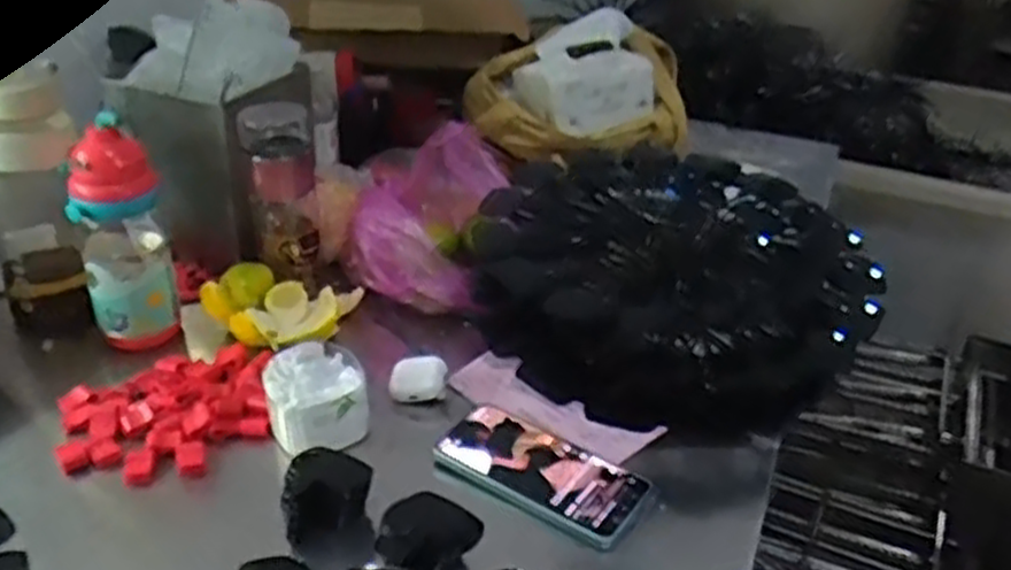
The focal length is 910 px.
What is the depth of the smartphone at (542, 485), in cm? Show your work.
Edges: (451, 428), (635, 521)
Actual span across the view: about 16.0 cm
Span in the image = sqrt((635 - 451)^2 + (521 - 428)^2) = 206 px
Distance = focal length * actual span / span in the image = 910 * 16.0 / 206 = 70.7 cm
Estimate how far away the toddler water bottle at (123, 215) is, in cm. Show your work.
Edges: (101, 111), (139, 350)
Actual span across the view: about 21.8 cm
Span in the image = sqrt((139 - 101)^2 + (350 - 111)^2) = 242 px
Distance = focal length * actual span / span in the image = 910 * 21.8 / 242 = 82.0 cm
